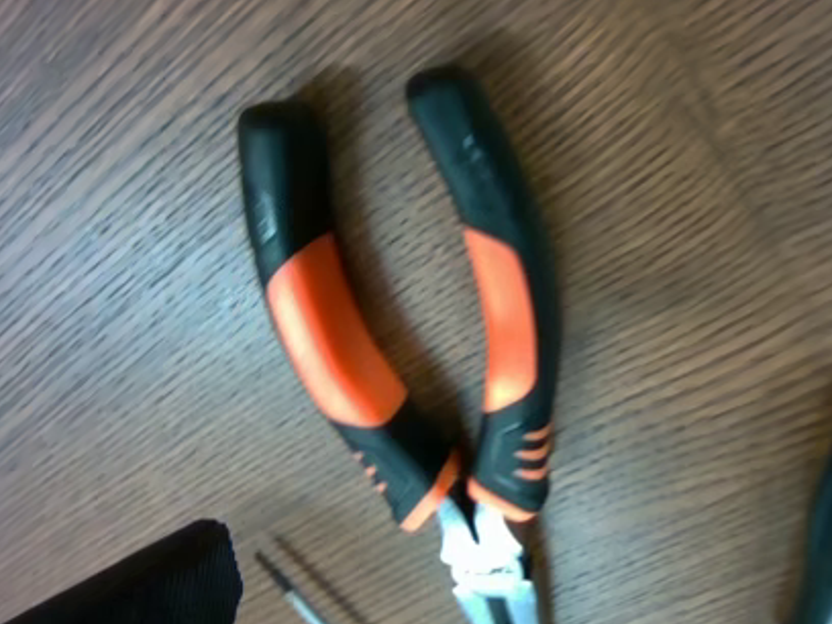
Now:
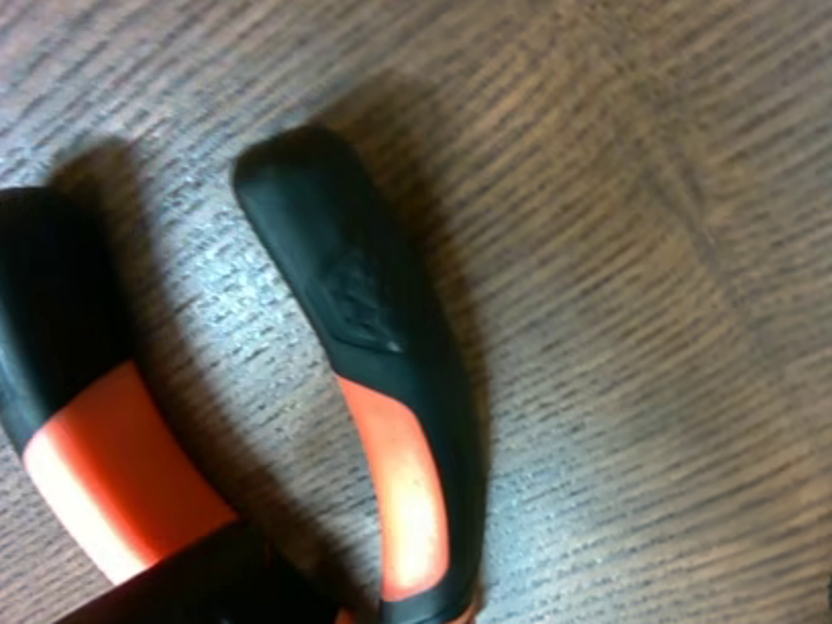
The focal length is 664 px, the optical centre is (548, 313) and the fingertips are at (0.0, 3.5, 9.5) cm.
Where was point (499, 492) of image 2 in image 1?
[570, 348]
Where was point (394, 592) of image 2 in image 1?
[493, 404]
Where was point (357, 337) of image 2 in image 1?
[479, 200]
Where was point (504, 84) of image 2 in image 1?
[578, 37]
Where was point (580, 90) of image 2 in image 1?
[629, 40]
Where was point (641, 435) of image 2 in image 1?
[674, 300]
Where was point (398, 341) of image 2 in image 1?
[505, 205]
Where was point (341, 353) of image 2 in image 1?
[468, 210]
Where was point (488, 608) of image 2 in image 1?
[558, 450]
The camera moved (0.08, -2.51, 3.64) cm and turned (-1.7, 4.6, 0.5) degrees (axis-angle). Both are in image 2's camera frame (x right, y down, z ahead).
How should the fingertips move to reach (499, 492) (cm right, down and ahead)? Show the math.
In image 1: (570, 348)
Lens distortion: small
With the camera's turn undone = (570, 348) rotated by (1.7, -4.6, -0.5) degrees = (517, 328)
Parallax in y = 328 - 492 = -164 px
Pixels from centre = 328 - 313 = 15 px
Depth = (focal length * move down - pixels from centre * move ahead) / parallax = (664 * (-2.51) - 15 * 3.64) / (-164) = (-1666.64 - 54.6) / (-164) = -1721.24 / (-164) = 10.5 cm
Right of the camera = (x - centre x) * depth / focal length = (499 - 548) * 10.5 / 664 = -0.8 cm
Down from the camera = (y - centre y) * depth / focal length = (492 - 313) * 10.5 / 664 = 2.8 cm
From the fingertips = (right, down, depth) - fingertips = (-0.8, 2.8, 10.5) - (0.0, 3.5, 9.5) = (-0.8, -0.7, 1.0) cm
Is that point where the fingertips would close? maybe
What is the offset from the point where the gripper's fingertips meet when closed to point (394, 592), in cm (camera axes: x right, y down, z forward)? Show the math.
In image 1: (493, 404)
Lens distortion: small
With the camera's turn undone = (493, 404) rotated by (1.7, -4.6, -0.5) degrees = (440, 386)
Parallax in y = 386 - 592 = -206 px
Pixels from centre = 386 - 313 = 73 px
Depth = (focal length * move down - pixels from centre * move ahead) / parallax = (664 * (-2.51) - 73 * 3.64) / (-206) = (-1666.64 - 265.72) / (-206) = -1932.36 / (-206) = 9.4 cm
Right of the camera = (x - centre x) * depth / focal length = (394 - 548) * 9.4 / 664 = -2.2 cm
Down from the camera = (y - centre y) * depth / focal length = (592 - 313) * 9.4 / 664 = 3.9 cm
From the fingertips = (right, down, depth) - fingertips = (-2.2, 3.9, 9.4) - (0.0, 3.5, 9.5) = (-2.2, 0.4, -0.1) cm
Is that point where the fingertips would close? maybe
